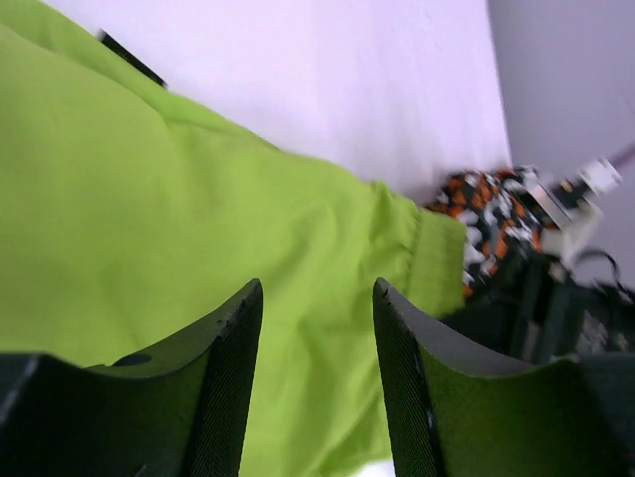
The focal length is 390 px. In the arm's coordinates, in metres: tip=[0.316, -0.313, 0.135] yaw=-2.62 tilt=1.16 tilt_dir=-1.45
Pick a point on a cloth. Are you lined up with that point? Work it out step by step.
Cloth: at (146, 206)
Spot straight below the gripper: (199, 288)
Offset right in the picture ≈ -0.033 m
Offset up in the picture ≈ 0.044 m
Picture right, in the arm's axes = (cos(yaw), sin(yaw)) = (cos(-2.62), sin(-2.62)) = (-0.867, -0.498)
Picture up, in the arm's axes = (-sin(yaw), cos(yaw)) = (0.498, -0.867)
Move = offset right × picture right + offset up × picture up = -0.033 × (-0.867, -0.498) + 0.044 × (0.498, -0.867) = (0.051, -0.022) m
Goal = tip + move = (0.316, -0.313) + (0.051, -0.022) = (0.367, -0.335) m
Distance to move = √(0.051² + (-0.022)²) = 0.056 m
Lined up (within 0.02 m)? 0.056 ≥ 0.02, so no
